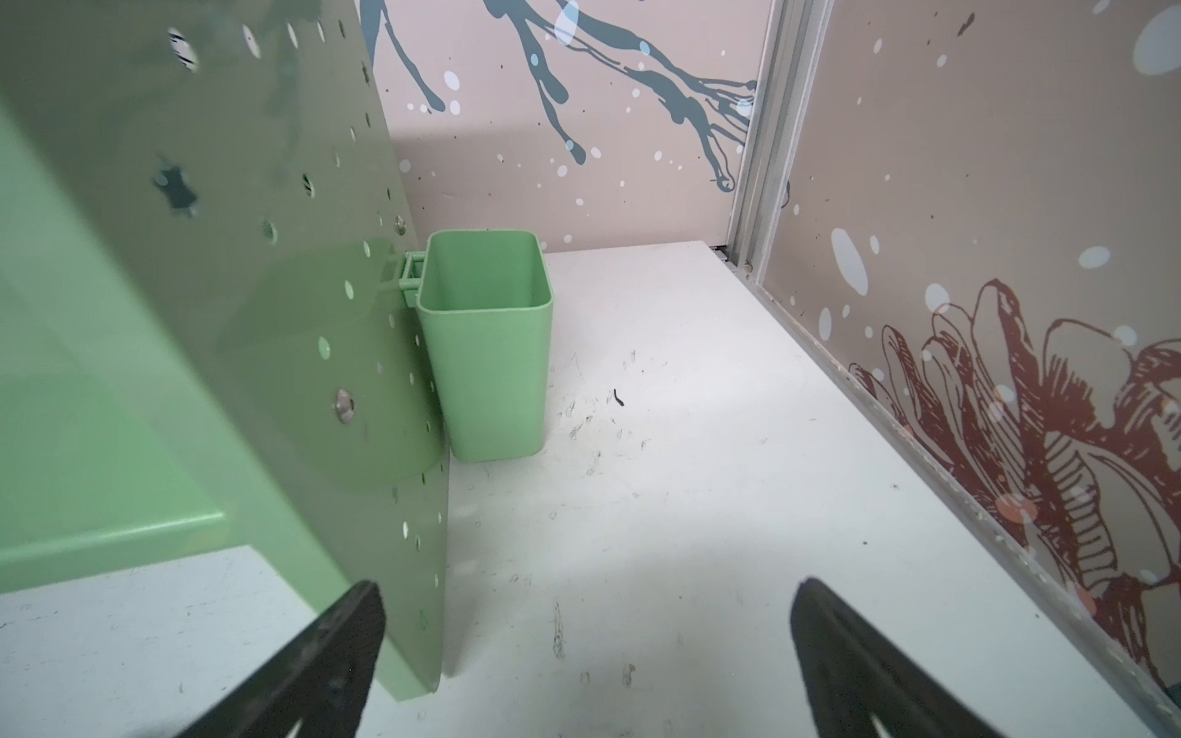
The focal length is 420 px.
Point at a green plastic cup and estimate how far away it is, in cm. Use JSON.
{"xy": [486, 345], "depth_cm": 18.8}
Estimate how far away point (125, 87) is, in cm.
5.7
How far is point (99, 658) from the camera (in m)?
0.17
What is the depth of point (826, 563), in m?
0.21
